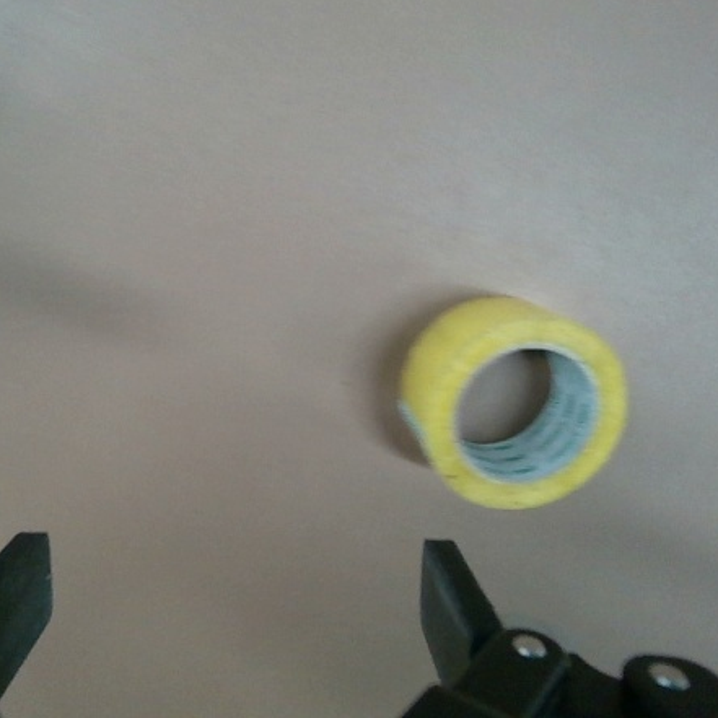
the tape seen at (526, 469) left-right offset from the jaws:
14.8 centimetres to the right
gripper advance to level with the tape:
18.3 centimetres
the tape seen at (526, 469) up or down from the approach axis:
down
